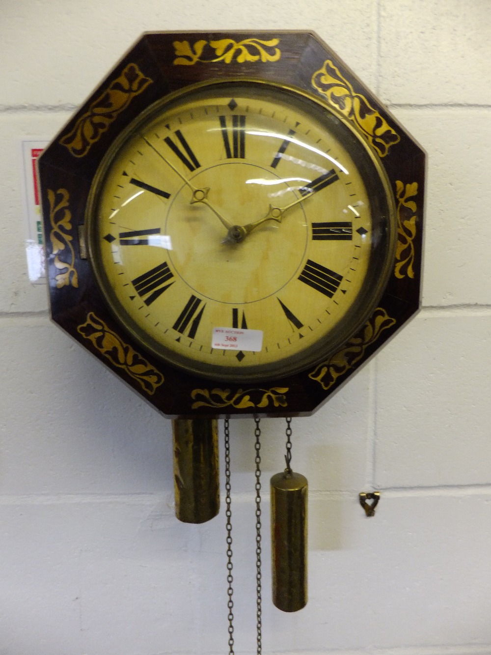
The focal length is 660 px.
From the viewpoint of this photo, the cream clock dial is 25 in away.
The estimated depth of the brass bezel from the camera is 26 in.
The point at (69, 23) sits 30 in from the camera.
